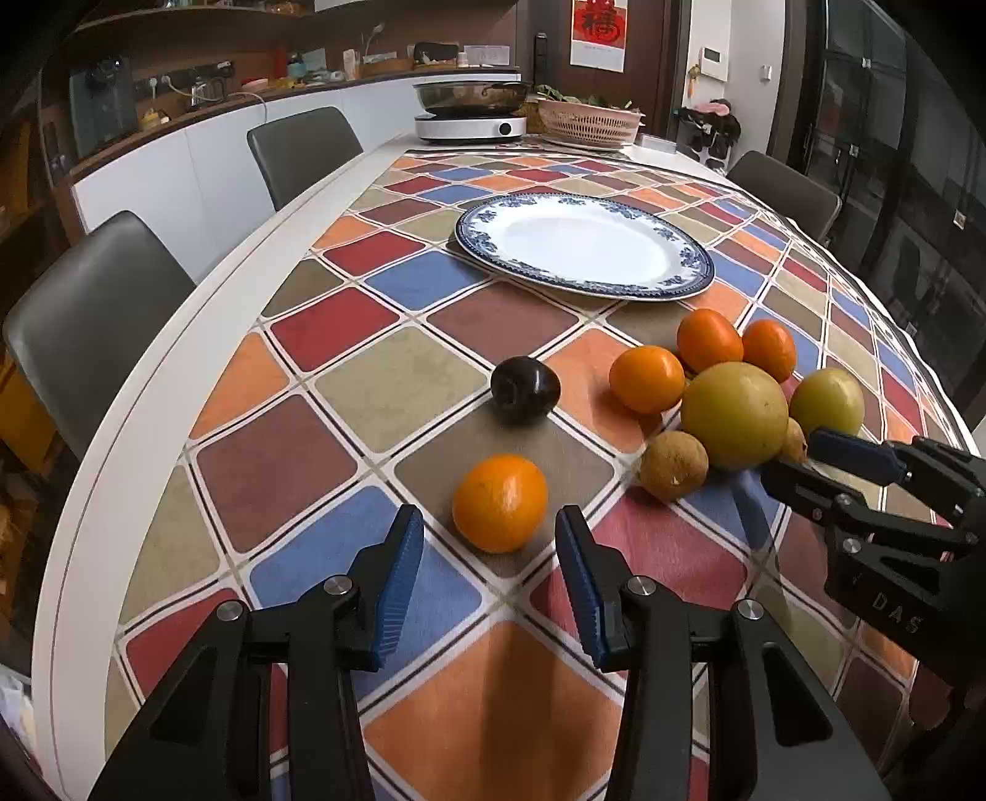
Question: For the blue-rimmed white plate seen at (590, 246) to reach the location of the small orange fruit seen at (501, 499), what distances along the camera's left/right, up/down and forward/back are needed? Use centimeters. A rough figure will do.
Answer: Left: 8 centimeters, down: 17 centimeters and back: 17 centimeters.

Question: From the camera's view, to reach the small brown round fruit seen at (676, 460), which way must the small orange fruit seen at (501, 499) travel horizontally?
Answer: Right.

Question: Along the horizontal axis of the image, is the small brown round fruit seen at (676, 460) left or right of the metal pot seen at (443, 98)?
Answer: Right.

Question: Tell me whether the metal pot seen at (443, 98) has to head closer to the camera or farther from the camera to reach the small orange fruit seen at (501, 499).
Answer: Closer.

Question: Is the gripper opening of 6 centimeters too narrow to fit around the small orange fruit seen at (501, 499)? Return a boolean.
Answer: False

